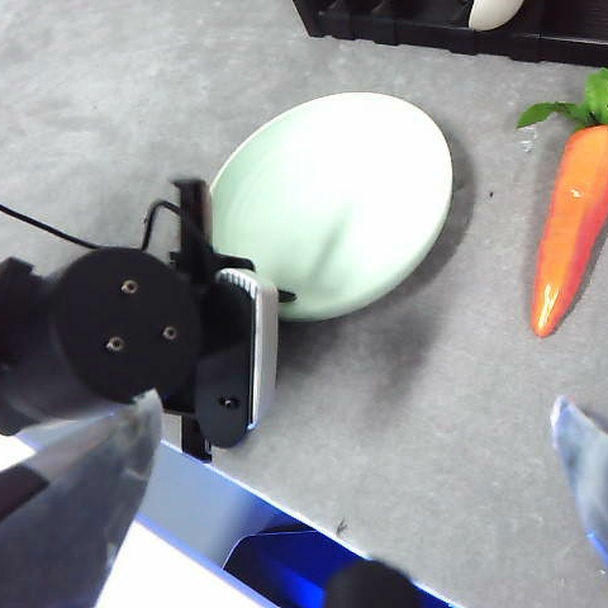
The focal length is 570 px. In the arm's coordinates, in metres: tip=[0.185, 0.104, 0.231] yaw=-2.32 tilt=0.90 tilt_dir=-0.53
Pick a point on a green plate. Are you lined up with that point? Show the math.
Green plate: pixel (333, 204)
Where the gripper would land if lowered straight down: (463, 532)
Offset right in the image ≈ -0.081 m
Offset up in the image ≈ 0.241 m
Image right, in the arm's axes = (cos(yaw), sin(yaw)) = (cos(-2.32), sin(-2.32)) = (-0.681, -0.732)
Image up, in the arm's axes = (-sin(yaw), cos(yaw)) = (0.732, -0.681)
Move = offset right × image right + offset up × image up = -0.081 × (-0.681, -0.732) + 0.241 × (0.732, -0.681) = (0.232, -0.105) m
Goal = tip + move = (0.185, 0.104) + (0.232, -0.105) = (0.417, -0.001) m
Length of the move = √(0.232² + (-0.105)²) = 0.255 m
Lined up (within 0.02 m)? 0.255 ≥ 0.02, so no
